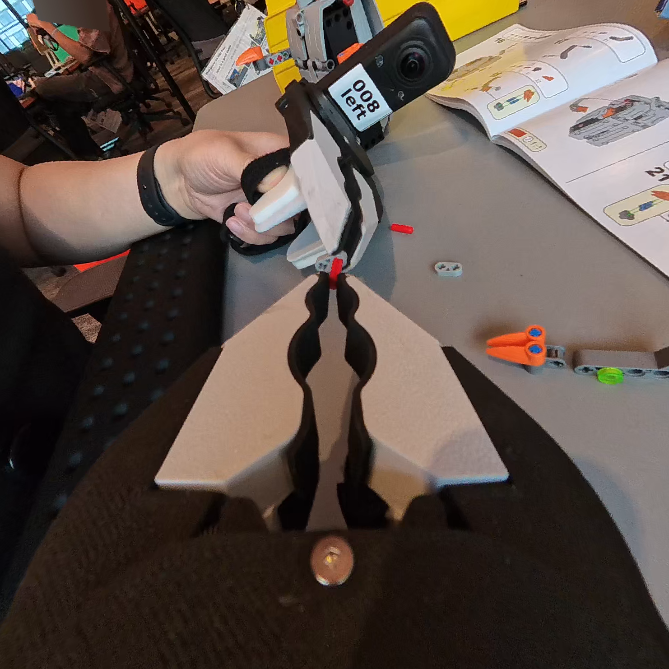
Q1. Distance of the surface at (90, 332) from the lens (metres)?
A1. I'd say 0.504m.

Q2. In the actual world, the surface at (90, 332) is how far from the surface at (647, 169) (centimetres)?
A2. It's about 60.4cm.

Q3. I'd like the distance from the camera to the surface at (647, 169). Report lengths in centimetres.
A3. 19.4cm.

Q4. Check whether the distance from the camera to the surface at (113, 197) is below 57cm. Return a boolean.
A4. true

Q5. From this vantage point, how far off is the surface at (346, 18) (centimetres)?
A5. The depth is 25.3cm.

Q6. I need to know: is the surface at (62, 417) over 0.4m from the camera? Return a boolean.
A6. false

